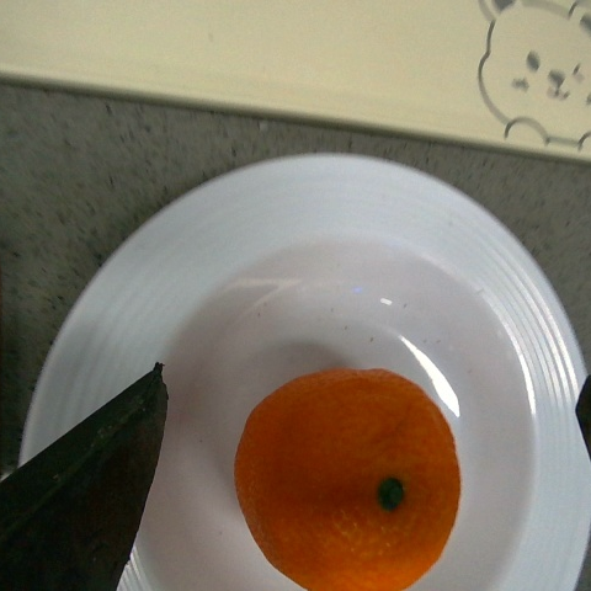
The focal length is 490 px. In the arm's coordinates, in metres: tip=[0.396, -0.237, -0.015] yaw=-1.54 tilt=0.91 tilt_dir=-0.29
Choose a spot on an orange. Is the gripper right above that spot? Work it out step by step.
Orange: at (347, 478)
Going straight down, the gripper lands at: (296, 411)
Gap right in the picture ~ 0.009 m
Gap up in the picture ~ -0.017 m
Picture right, in the arm's axes = (cos(yaw), sin(yaw)) = (cos(-1.54), sin(-1.54)) = (0.031, -1.000)
Picture up, in the arm's axes = (-sin(yaw), cos(yaw)) = (1.000, 0.031)
Move = gap right * picture right + gap up * picture up = 0.009 * (0.031, -1.000) + (-0.017) * (1.000, 0.031) = (-0.017, -0.010) m
Target = tip + move = (0.396, -0.237) + (-0.017, -0.010) = (0.379, -0.247) m
Length of the move = sqrt((-0.017)**2 + (-0.010)**2) = 0.01972 m
Lined up (within 0.02 m)? 0.01972 < 0.02, so yes
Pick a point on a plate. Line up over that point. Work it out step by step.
Plate: at (520, 320)
Going straight down, the gripper lands at: (296, 411)
Gap right in the picture ~ 0.103 m
Gap up in the picture ~ 0.045 m
Picture right, in the arm's axes = (cos(yaw), sin(yaw)) = (cos(-1.54), sin(-1.54)) = (0.031, -1.000)
Picture up, in the arm's axes = (-sin(yaw), cos(yaw)) = (1.000, 0.031)
Move = gap right * picture right + gap up * picture up = 0.103 * (0.031, -1.000) + 0.045 * (1.000, 0.031) = (0.048, -0.102) m
Target = tip + move = (0.396, -0.237) + (0.048, -0.102) = (0.444, -0.339) m
Length of the move = sqrt(0.048**2 + (-0.102)**2) = 0.113 m
Already lined up (within 0.02 m)? 0.113 >= 0.02, so no
